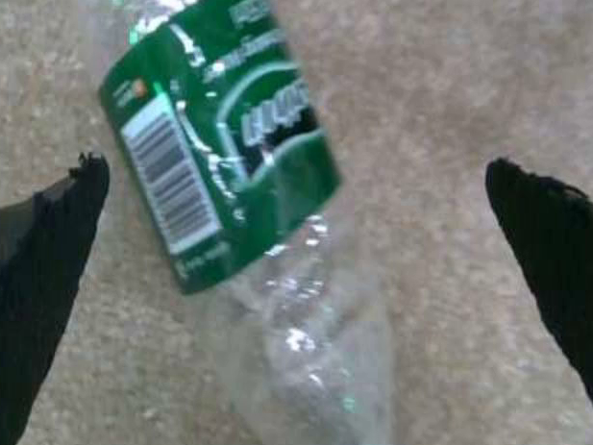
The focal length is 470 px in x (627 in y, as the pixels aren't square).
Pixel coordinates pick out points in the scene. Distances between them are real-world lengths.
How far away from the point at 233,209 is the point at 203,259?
14mm

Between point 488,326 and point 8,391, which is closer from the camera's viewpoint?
point 8,391

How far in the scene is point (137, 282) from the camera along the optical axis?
0.564 ft

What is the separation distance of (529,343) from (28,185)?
225 mm

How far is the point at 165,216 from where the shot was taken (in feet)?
0.434

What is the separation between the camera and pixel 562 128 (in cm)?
25.9

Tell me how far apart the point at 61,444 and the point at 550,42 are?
0.275 meters

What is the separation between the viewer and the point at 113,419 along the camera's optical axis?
16.5 cm

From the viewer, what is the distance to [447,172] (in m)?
0.228

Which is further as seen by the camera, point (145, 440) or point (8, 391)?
point (145, 440)

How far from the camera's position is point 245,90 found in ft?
0.424

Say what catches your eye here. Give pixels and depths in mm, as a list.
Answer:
- green label (224, 136): 127 mm

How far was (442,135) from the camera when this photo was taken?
0.230m

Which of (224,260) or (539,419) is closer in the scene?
(224,260)

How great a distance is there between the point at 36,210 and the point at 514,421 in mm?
217

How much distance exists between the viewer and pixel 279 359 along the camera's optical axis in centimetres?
14.7

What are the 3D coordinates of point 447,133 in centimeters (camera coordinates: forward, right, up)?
(23.1, 7.2, 3.3)

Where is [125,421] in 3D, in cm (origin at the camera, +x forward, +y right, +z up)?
(16.7, -6.1, -5.3)
